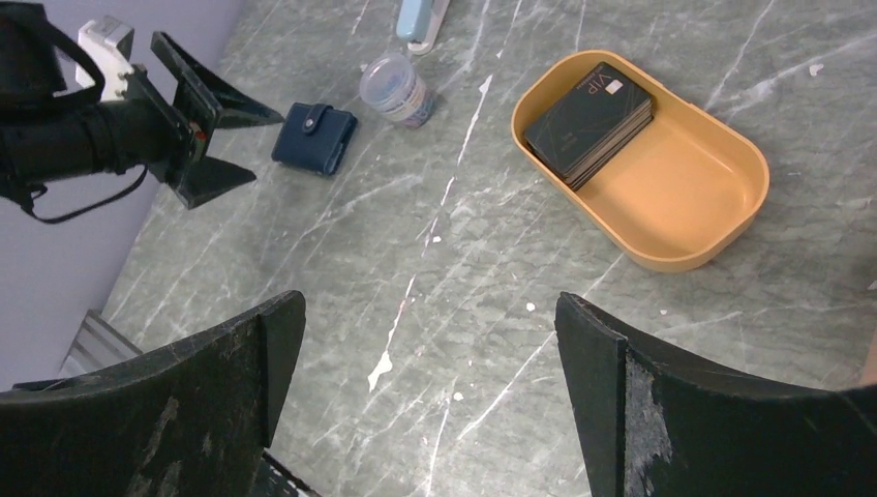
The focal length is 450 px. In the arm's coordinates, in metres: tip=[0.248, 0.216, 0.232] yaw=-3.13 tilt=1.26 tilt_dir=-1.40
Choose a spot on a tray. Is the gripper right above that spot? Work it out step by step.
Tray: at (674, 196)
Spot straight below the gripper: (575, 364)
Offset right in the image ≈ 0.086 m
Offset up in the image ≈ 0.116 m
Image right, in the arm's axes = (cos(yaw), sin(yaw)) = (cos(-3.13), sin(-3.13)) = (-1.000, -0.012)
Image up, in the arm's axes = (-sin(yaw), cos(yaw)) = (0.012, -1.000)
Move = offset right * image right + offset up * image up = 0.086 * (-1.000, -0.012) + 0.116 * (0.012, -1.000) = (-0.085, -0.117) m
Target = tip + move = (0.248, 0.216) + (-0.085, -0.117) = (0.163, 0.099) m
Length of the move = sqrt((-0.085)^2 + (-0.117)^2) = 0.145 m
Lined up (within 0.02 m)? 0.145 >= 0.02, so no
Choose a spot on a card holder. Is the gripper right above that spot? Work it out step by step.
Card holder: at (314, 137)
Spot straight below the gripper: (575, 364)
Offset right in the image ≈ -0.268 m
Offset up in the image ≈ 0.266 m
Image right, in the arm's axes = (cos(yaw), sin(yaw)) = (cos(-3.13), sin(-3.13)) = (-1.000, -0.012)
Image up, in the arm's axes = (-sin(yaw), cos(yaw)) = (0.012, -1.000)
Move = offset right * image right + offset up * image up = -0.268 * (-1.000, -0.012) + 0.266 * (0.012, -1.000) = (0.271, -0.263) m
Target = tip + move = (0.248, 0.216) + (0.271, -0.263) = (0.519, -0.047) m
Length of the move = sqrt(0.271^2 + (-0.263)^2) = 0.378 m
Lined up (within 0.02 m)? 0.378 >= 0.02, so no
